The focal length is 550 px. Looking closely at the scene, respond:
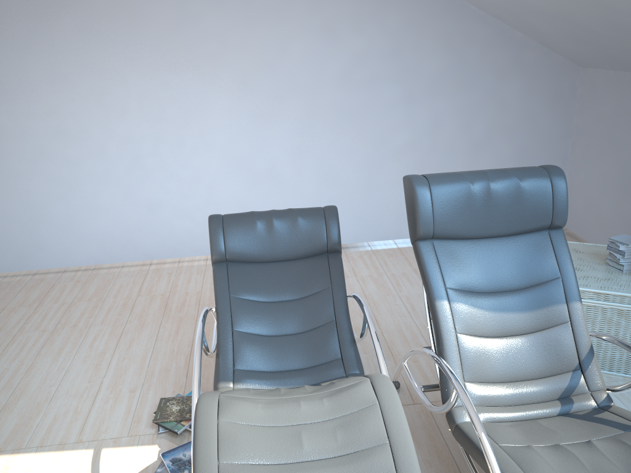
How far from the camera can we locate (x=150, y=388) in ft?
10.4

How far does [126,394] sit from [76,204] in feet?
7.05

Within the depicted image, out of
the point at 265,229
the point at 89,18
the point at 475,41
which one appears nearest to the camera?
the point at 265,229

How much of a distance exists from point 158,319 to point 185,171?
4.46ft

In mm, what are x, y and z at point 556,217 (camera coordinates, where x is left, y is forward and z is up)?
(-1102, 2503, 86)

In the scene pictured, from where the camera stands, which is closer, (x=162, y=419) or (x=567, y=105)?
(x=162, y=419)

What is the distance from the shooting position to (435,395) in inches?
118

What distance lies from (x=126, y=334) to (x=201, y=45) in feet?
7.55

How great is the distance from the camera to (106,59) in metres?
4.28

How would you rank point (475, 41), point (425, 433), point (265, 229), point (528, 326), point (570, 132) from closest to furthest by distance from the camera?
point (528, 326) → point (425, 433) → point (265, 229) → point (475, 41) → point (570, 132)

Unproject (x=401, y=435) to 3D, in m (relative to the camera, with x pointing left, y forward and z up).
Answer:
(-0.26, 1.68, -0.61)

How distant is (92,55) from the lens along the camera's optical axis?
168 inches

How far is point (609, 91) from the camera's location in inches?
174

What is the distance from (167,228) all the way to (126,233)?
363mm

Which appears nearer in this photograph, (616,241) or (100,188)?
(616,241)

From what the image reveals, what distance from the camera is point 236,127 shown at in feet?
15.0

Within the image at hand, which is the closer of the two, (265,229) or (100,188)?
(265,229)

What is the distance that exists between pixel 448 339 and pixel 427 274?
293 millimetres

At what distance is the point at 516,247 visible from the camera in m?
2.52

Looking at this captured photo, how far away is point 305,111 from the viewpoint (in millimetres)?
4603

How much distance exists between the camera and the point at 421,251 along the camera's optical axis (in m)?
2.46

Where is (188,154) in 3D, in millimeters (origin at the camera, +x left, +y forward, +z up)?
(1069, 4612, 694)

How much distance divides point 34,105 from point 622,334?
174 inches
